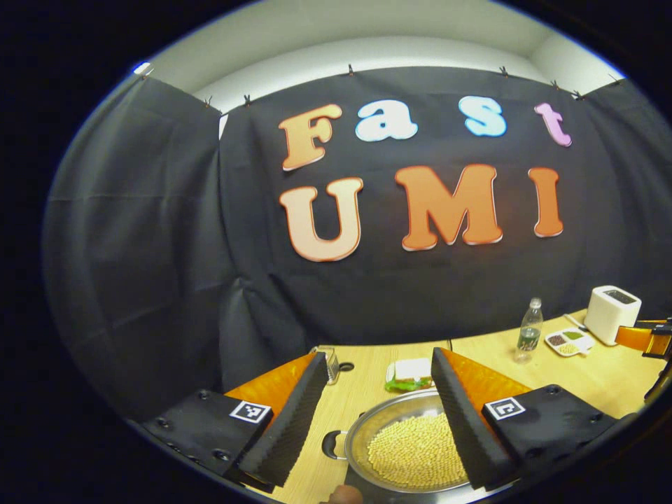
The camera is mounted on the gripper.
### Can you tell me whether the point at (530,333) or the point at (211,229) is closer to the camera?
The point at (530,333).

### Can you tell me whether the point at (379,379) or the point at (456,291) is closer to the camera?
The point at (379,379).

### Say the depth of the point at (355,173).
Approx. 75 centimetres.

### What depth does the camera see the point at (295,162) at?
Approx. 82 centimetres.

